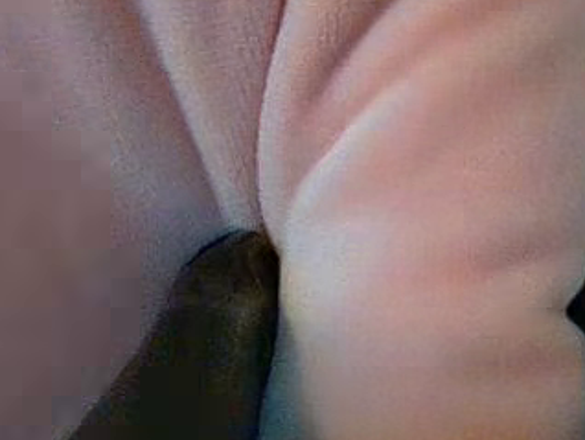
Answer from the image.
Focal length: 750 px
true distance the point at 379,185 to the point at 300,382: 2 centimeters
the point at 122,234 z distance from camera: 9 centimeters
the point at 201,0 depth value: 8 centimeters
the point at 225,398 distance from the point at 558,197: 4 centimeters
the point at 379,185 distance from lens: 8 centimeters
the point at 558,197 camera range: 8 centimeters
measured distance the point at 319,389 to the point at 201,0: 4 centimeters
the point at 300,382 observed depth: 8 centimeters
